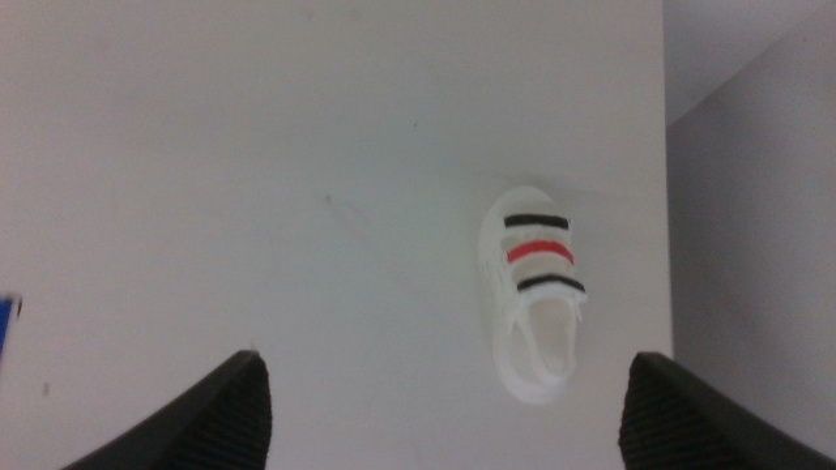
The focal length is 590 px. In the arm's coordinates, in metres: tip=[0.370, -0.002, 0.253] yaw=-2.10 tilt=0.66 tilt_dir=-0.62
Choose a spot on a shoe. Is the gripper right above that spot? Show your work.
Shoe: pixel (534, 294)
Going straight down, the gripper lands at: (398, 411)
Error right in the image ≈ 0.083 m
Error up in the image ≈ 0.070 m
Image right, in the arm's axes = (cos(yaw), sin(yaw)) = (cos(-2.10), sin(-2.10)) = (-0.505, -0.863)
Image up, in the arm's axes = (-sin(yaw), cos(yaw)) = (0.863, -0.505)
Move = error right * image right + error up * image up = 0.083 * (-0.505, -0.863) + 0.070 * (0.863, -0.505) = (0.018, -0.107) m
New position = tip + move = (0.370, -0.002) + (0.018, -0.107) = (0.388, -0.109) m
Length of the move = sqrt(0.018^2 + (-0.107)^2) = 0.109 m
Lined up (within 0.02 m)? 0.109 >= 0.02, so no
